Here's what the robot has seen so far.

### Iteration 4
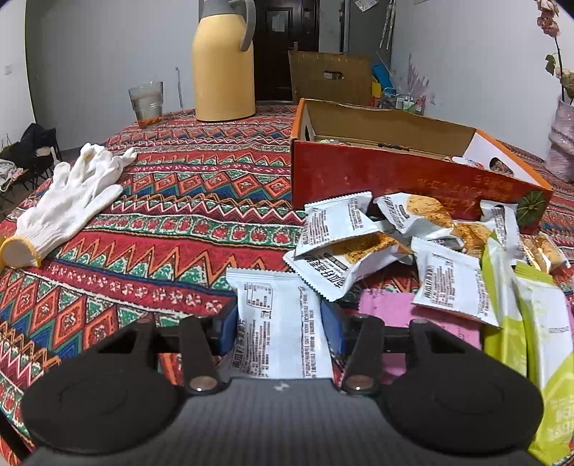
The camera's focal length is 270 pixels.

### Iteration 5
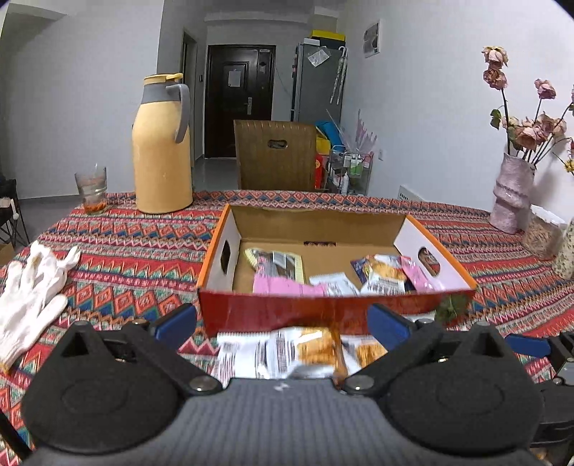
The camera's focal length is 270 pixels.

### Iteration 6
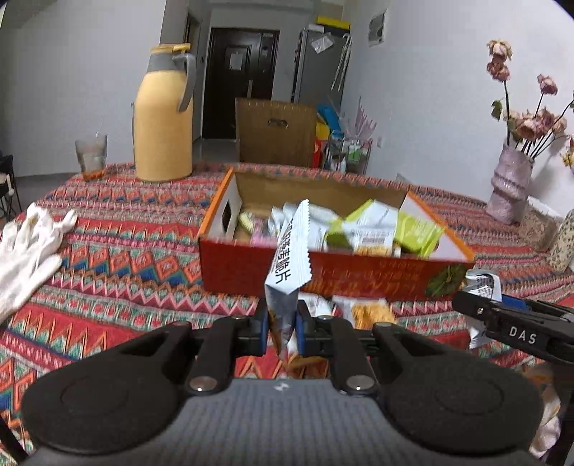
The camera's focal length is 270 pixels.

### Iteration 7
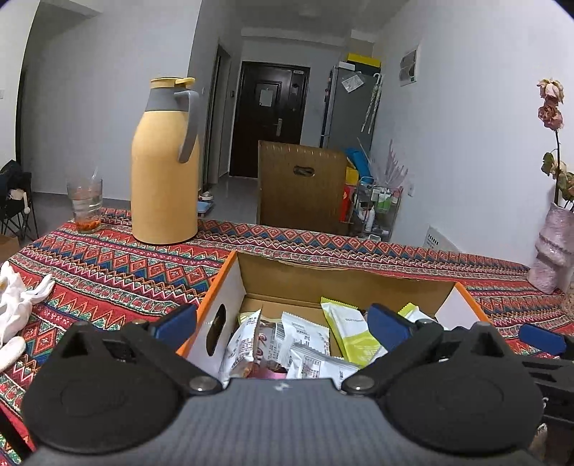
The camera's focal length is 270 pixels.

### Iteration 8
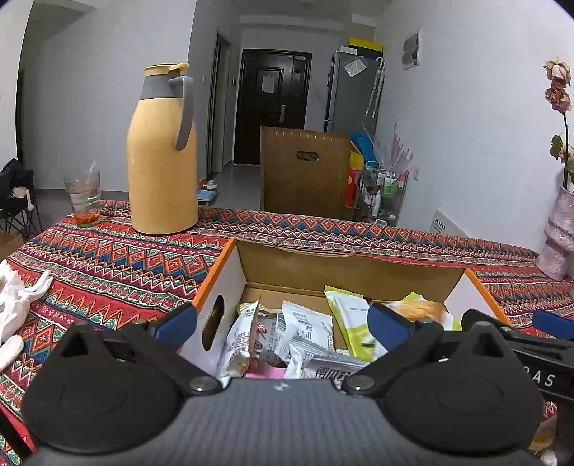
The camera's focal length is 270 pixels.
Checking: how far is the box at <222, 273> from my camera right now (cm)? 27.5 cm.
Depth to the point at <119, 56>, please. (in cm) 193.7 cm.
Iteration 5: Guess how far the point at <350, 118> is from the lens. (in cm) 254.0 cm.
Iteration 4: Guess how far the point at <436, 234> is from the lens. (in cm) 18.9 cm.
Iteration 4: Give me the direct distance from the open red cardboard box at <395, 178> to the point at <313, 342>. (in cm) 16.5 cm.
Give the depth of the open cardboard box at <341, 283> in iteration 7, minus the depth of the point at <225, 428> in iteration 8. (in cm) 30.2 cm.
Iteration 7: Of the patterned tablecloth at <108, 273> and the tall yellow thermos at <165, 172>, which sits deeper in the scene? The tall yellow thermos.
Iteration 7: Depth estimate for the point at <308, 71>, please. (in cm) 393.6 cm.
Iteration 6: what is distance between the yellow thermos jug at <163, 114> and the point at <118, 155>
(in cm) 256.7 cm.
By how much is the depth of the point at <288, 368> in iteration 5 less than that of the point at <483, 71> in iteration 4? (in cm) 70.0 cm.
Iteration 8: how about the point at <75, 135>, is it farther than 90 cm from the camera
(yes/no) Yes.
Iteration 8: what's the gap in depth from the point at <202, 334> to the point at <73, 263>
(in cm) 12.6 cm.
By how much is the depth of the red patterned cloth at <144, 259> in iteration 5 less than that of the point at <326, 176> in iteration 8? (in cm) 69.7 cm.
